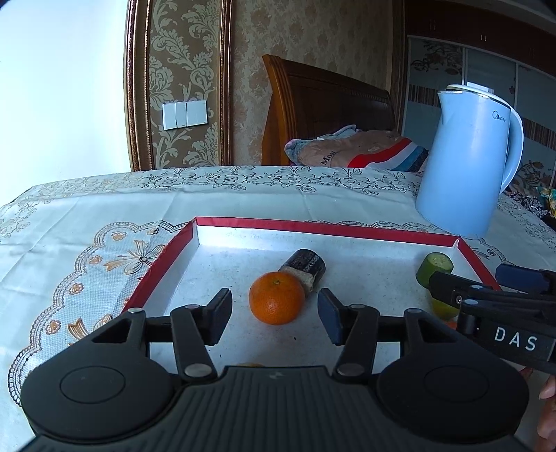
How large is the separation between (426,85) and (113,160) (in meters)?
3.65

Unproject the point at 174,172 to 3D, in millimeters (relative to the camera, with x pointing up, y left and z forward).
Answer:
(123, 210, 509)

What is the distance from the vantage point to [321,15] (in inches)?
45.22

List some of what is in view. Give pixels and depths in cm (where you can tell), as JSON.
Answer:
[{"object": "yellowish fruit", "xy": [248, 365]}, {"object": "light blue electric kettle", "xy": [467, 163], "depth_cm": 30.1}, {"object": "red-rimmed white tray", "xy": [312, 227], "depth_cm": 27.1}, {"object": "orange", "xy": [277, 297], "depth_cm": 18.3}, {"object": "folded cloth", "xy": [354, 153], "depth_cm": 106.5}, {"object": "dark cylinder", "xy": [305, 265], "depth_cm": 21.2}]

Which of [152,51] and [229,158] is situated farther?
[229,158]

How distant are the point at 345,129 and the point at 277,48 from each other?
65.6cm

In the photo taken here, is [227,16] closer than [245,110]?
Yes

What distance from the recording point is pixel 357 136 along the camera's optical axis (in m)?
1.35

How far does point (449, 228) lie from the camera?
1.130ft

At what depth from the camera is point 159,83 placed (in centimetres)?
67.4

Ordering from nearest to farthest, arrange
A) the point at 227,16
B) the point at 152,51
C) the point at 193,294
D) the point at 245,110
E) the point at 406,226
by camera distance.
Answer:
the point at 193,294
the point at 406,226
the point at 152,51
the point at 227,16
the point at 245,110

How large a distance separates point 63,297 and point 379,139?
1.62 meters

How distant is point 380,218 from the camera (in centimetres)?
36.7

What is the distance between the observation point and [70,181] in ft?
1.59

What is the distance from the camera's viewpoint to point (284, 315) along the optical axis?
184 mm

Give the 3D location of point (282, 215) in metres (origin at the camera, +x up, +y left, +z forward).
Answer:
(0.023, -0.010, 0.358)

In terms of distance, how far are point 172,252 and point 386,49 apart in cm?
284.4

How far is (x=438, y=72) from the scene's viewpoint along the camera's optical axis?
8.052 feet
